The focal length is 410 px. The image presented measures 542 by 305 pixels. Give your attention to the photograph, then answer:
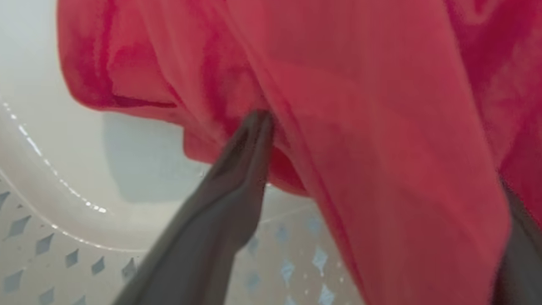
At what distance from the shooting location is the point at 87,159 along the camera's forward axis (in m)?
0.181

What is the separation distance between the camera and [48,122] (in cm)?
17.8

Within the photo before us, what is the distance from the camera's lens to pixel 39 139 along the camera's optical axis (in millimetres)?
180

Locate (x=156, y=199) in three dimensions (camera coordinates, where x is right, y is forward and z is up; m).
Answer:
(-0.045, 0.183, -0.018)

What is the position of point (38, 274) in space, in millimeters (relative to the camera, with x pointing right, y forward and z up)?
(-78, 164, -41)

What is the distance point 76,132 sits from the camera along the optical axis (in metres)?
0.179

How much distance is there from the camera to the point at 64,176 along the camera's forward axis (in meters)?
0.182

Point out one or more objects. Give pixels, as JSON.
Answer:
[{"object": "clothing", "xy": [364, 12]}]

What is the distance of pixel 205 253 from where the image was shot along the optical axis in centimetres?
7.4

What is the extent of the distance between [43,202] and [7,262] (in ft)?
0.084

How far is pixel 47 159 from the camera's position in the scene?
0.593 feet

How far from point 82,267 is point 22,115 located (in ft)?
0.206

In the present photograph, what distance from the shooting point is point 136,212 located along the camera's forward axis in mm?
185
